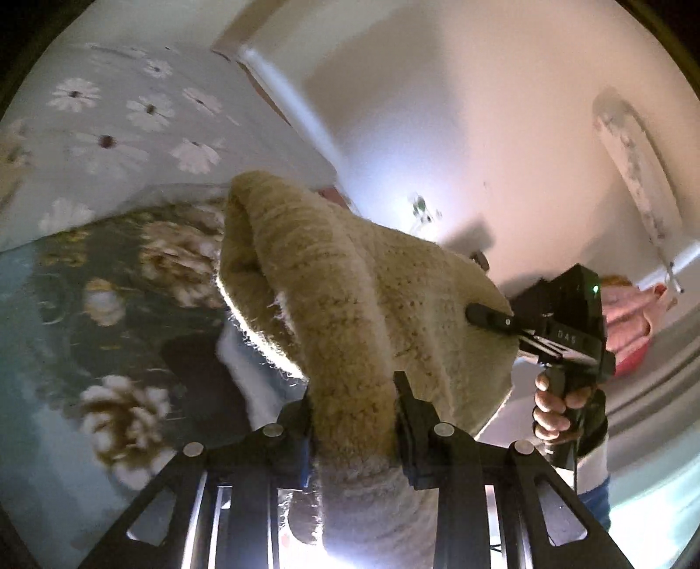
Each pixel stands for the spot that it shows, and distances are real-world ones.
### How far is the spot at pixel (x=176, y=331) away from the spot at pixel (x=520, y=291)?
approx 186.1 centimetres

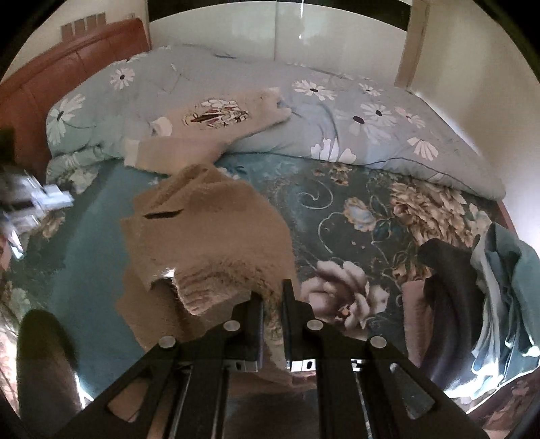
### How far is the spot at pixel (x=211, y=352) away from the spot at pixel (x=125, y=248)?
approx 39.1 centimetres

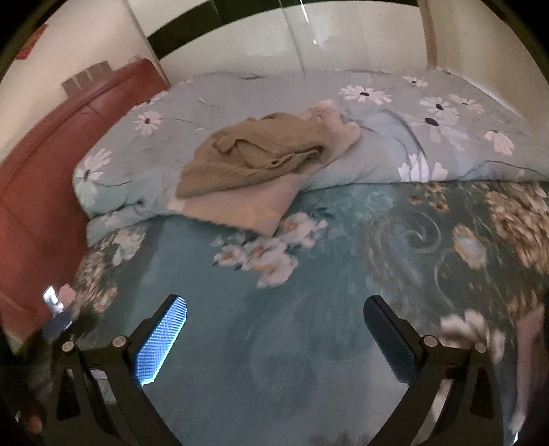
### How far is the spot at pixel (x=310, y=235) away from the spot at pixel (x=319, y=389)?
approx 24.6 centimetres

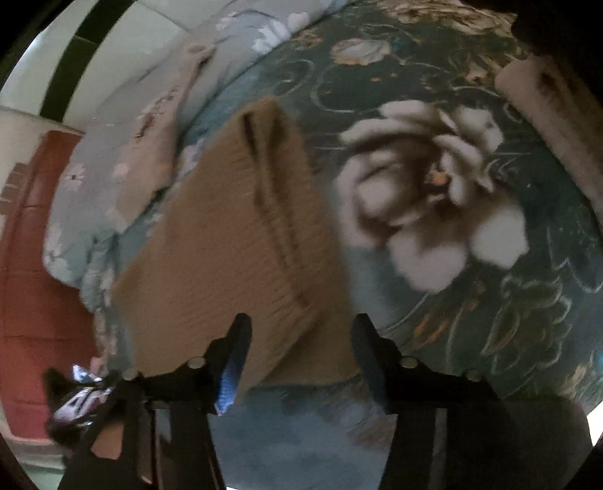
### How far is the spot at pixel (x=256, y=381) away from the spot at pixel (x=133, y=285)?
approx 30.1 centimetres

